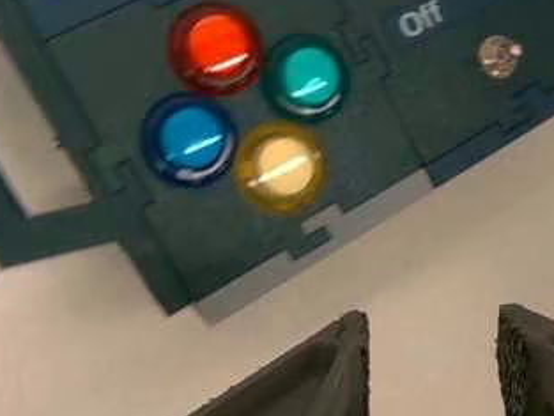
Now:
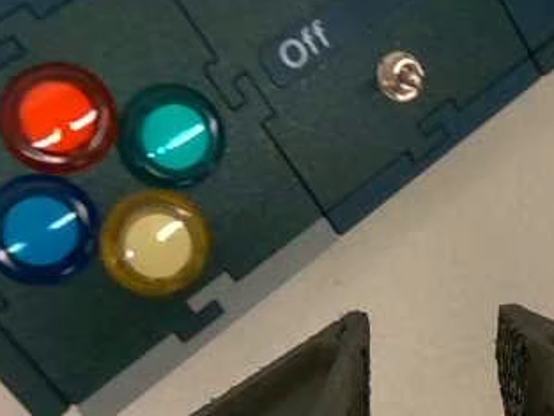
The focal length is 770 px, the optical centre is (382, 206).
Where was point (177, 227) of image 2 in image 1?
[301, 157]
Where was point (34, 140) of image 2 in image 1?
[195, 64]
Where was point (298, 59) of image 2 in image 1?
[414, 29]
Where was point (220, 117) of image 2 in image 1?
[346, 68]
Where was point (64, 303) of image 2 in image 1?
[199, 208]
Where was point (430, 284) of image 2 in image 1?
[492, 272]
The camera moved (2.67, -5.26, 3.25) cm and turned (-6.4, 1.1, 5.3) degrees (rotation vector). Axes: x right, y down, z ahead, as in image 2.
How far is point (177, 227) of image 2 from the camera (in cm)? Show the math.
Same point in image 1: (301, 157)
Lens distortion: small
Without the rotation = (301, 157) rotated by (6.4, -1.1, -5.3) degrees = (277, 78)
Parallax in y = 78 − 227 = -149 px
Pixels from centre = 78 − 206 = -128 px
Depth = (focal length × move down − pixels from centre × move ahead) / parallax = (770 × (-5.26) − (-128) × 3.25) / (-149) = (-4050.2 − (-416)) / (-149) = -3634.2 / (-149) = 24.4 cm
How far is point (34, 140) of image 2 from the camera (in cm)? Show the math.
Same point in image 1: (195, 64)
Lens distortion: small
Without the rotation = (195, 64) rotated by (6.4, -1.1, -5.3) degrees = (157, -9)
Parallax in y = -9 − 140 = -149 px
Pixels from centre = -9 − 206 = -215 px
Depth = (focal length × move down − pixels from centre × move ahead) / parallax = (770 × (-5.26) − (-215) × 3.25) / (-149) = (-4050.2 − (-698.75)) / (-149) = -3351.45 / (-149) = 22.5 cm
